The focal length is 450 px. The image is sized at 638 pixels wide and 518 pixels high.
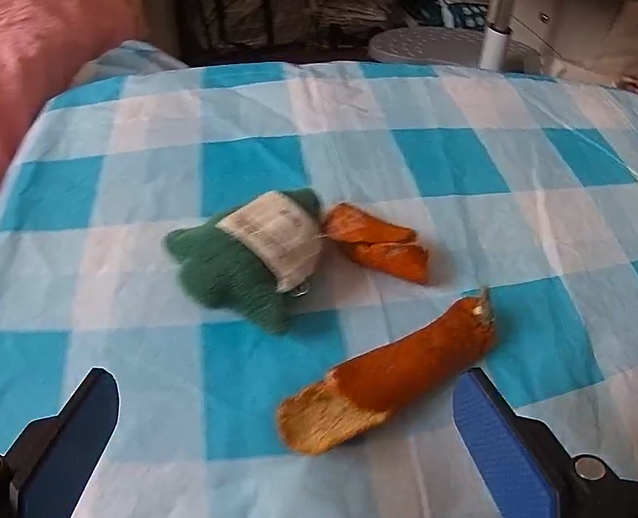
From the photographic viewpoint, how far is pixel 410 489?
0.445ft

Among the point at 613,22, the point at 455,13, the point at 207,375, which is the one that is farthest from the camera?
the point at 455,13

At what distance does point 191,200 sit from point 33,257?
3.31 inches

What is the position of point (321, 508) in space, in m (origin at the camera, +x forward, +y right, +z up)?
(0.131, 0.002, -0.081)

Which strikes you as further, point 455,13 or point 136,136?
point 455,13

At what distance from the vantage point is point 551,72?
776 mm

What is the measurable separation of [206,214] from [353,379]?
11.0cm

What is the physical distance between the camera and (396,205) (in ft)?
0.713

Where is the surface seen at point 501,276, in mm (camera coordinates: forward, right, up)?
(194, 83, -8)

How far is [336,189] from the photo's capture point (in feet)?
0.727

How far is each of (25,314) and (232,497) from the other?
0.118m

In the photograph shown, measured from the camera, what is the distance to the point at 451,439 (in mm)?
147

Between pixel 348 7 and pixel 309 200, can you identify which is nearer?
pixel 309 200

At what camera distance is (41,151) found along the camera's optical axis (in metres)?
0.231

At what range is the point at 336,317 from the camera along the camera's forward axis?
178mm

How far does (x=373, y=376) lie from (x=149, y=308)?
94 millimetres

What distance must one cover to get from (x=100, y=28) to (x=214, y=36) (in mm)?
848

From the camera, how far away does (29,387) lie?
0.478 feet

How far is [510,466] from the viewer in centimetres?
8.1

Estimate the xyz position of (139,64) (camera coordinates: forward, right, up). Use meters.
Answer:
(0.337, -0.151, 0.167)

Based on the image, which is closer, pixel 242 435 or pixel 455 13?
pixel 242 435

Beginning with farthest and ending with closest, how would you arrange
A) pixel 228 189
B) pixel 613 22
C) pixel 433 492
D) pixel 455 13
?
pixel 455 13 > pixel 613 22 > pixel 228 189 > pixel 433 492

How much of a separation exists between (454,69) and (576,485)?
30.7cm
